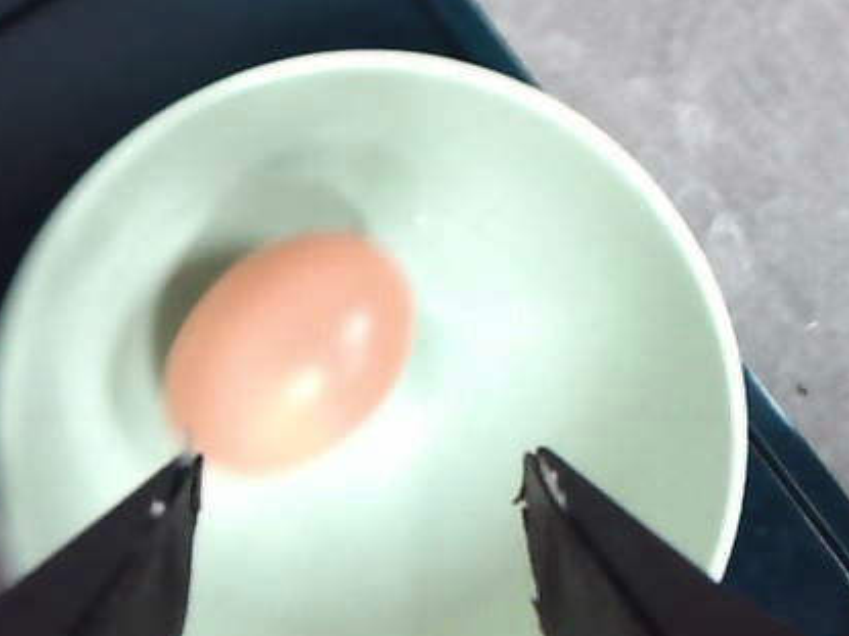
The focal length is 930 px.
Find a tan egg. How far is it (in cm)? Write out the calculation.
Position in the image: (293, 348)
Opposite edges: (218, 280), (359, 420)
Size in the image = sqrt((359 - 218)**2 + (420 - 280)**2) = 199 px
True size ~ 4.3 cm
Depth = focal length * true size / size in the image = 930 * 4.3 / 199 = 20.1 cm
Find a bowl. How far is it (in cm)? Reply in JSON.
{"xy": [361, 614], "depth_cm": 20.9}
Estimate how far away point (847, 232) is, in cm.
25.4
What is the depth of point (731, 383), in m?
0.177
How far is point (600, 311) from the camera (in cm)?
20.0
